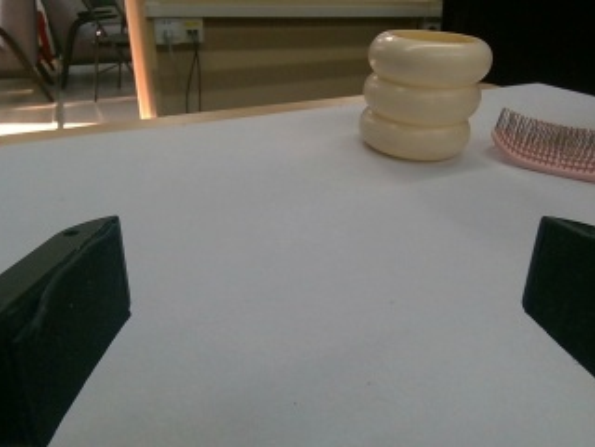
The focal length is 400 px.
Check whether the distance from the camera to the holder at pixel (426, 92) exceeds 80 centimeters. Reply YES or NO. NO.
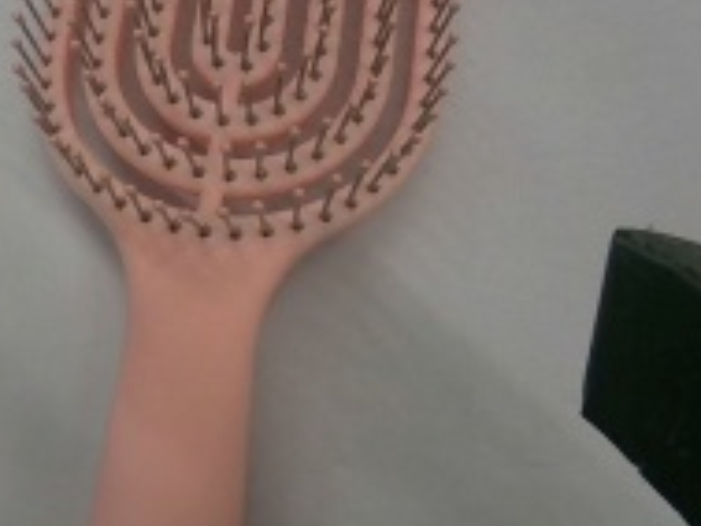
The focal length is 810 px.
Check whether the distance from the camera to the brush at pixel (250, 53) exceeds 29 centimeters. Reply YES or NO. NO.
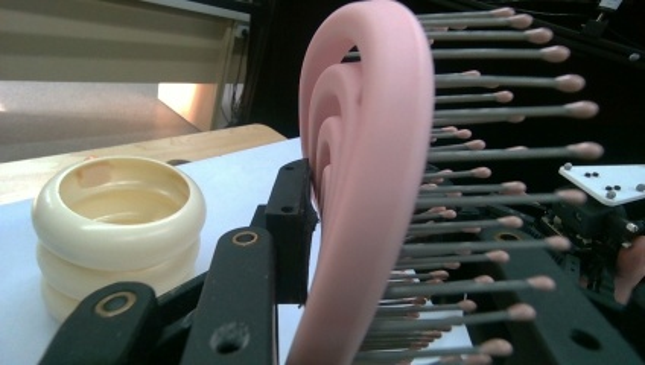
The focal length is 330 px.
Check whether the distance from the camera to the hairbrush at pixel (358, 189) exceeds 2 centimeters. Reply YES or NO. YES.
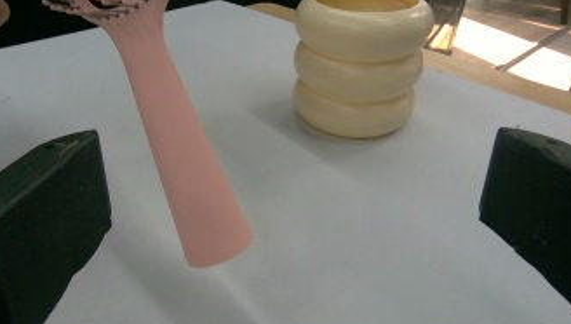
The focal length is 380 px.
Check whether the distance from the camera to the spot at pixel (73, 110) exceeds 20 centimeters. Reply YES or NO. YES.
